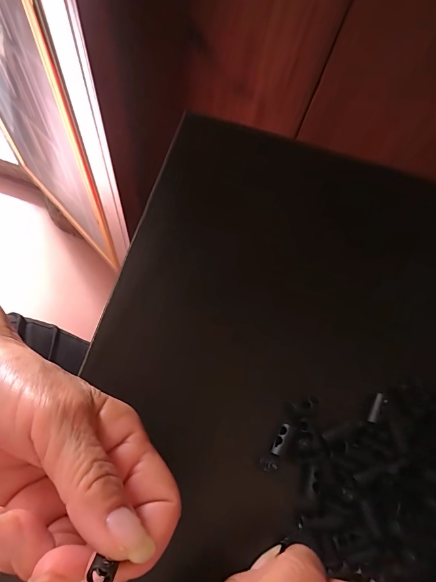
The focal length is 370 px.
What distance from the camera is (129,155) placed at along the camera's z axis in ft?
1.903

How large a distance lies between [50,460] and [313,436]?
13.7cm

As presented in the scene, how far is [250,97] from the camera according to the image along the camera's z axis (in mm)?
443

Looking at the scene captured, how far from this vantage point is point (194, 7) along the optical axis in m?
0.354

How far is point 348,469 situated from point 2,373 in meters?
0.180

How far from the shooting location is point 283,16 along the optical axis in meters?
0.325

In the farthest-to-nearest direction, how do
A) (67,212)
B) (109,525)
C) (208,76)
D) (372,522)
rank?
1. (67,212)
2. (208,76)
3. (372,522)
4. (109,525)

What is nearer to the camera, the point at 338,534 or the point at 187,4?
the point at 338,534

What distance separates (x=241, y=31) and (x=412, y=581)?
1.356 feet

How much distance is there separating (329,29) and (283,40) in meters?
0.049

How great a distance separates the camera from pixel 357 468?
0.196 meters

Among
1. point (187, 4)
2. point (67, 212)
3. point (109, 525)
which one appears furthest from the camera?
point (67, 212)

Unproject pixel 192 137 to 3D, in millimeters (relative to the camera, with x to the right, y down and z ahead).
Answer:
(-21, -112, 298)

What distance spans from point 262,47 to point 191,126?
0.141 metres

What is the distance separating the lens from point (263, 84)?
0.417 metres

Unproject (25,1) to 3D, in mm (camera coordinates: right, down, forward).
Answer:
(-183, -265, 370)

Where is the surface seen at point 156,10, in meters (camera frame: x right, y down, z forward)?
(-0.060, -0.256, 0.382)

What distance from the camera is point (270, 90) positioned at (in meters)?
0.423

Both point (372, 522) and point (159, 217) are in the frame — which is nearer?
point (372, 522)

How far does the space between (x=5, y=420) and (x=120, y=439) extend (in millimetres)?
47

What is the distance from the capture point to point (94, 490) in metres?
0.121

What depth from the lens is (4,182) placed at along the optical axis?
1126mm

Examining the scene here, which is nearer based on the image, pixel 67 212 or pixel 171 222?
pixel 171 222
